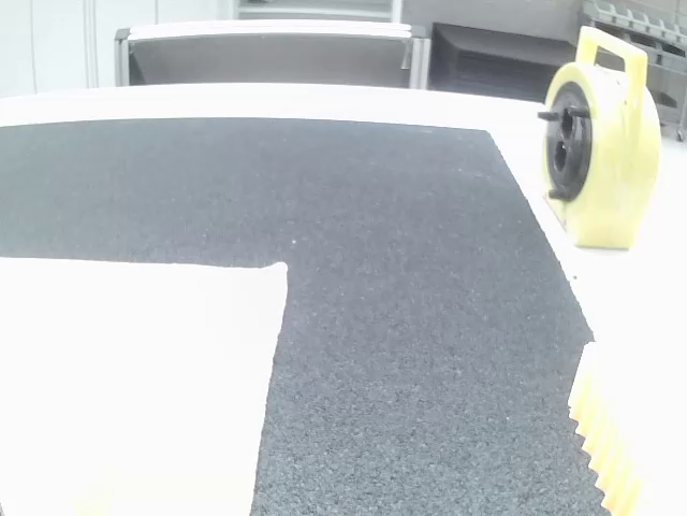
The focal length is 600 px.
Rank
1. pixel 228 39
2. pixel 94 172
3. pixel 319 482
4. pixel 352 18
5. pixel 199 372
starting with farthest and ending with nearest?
pixel 352 18 > pixel 228 39 > pixel 94 172 > pixel 199 372 > pixel 319 482

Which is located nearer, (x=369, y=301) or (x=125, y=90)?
(x=369, y=301)

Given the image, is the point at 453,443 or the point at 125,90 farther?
the point at 125,90

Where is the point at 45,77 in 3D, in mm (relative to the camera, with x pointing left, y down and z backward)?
(2133, -1333, -3404)

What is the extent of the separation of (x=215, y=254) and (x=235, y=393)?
0.18 metres

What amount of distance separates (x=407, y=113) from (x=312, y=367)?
624mm

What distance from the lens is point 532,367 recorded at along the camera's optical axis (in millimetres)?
406

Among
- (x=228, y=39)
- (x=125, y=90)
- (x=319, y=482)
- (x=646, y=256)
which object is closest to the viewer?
(x=319, y=482)

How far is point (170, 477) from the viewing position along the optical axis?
0.997 ft

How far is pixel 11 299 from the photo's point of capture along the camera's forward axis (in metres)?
0.43

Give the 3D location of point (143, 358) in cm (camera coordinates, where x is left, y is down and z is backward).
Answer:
(14.5, 6.2, -38.8)

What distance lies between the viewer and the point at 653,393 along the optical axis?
0.39 meters

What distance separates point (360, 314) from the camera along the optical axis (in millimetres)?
451

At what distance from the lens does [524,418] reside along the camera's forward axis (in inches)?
14.23

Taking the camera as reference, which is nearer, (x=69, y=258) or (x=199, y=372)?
(x=199, y=372)

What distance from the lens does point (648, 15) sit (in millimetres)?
3582

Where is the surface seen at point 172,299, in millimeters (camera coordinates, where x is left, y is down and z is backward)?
(141, 24, -451)

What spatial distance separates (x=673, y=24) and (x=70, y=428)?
15.434ft

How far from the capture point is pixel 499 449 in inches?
13.29

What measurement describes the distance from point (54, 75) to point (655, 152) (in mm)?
3926

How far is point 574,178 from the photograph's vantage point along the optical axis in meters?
0.59

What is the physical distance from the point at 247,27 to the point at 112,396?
121.4 centimetres

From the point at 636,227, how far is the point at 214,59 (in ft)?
3.71
